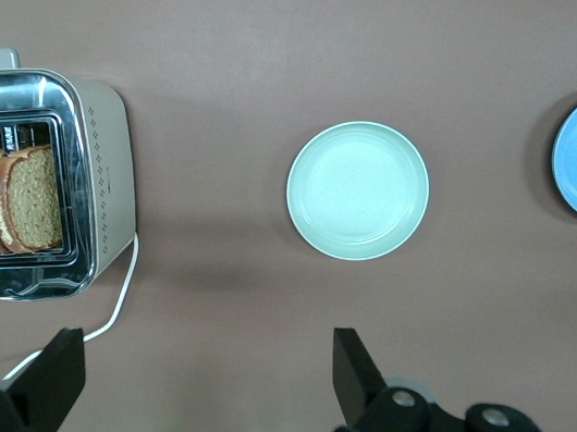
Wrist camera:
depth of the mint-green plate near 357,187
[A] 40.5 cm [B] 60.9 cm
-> B
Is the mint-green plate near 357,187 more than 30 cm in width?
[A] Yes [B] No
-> B
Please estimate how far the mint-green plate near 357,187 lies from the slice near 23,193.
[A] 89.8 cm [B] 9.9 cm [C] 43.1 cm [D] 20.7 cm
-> C
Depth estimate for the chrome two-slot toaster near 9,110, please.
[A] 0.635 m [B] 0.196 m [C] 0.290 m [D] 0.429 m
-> D
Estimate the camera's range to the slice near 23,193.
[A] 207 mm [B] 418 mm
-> B
